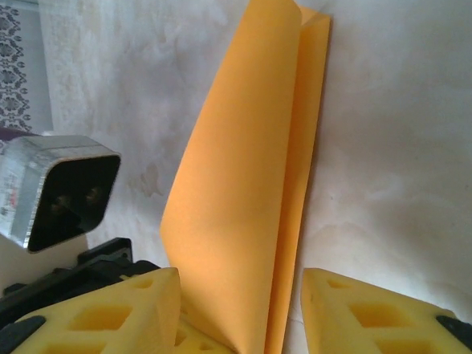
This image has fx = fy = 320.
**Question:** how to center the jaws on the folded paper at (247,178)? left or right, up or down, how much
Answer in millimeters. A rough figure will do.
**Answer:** 2 right; 24 up

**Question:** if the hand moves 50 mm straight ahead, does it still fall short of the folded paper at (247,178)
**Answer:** No.

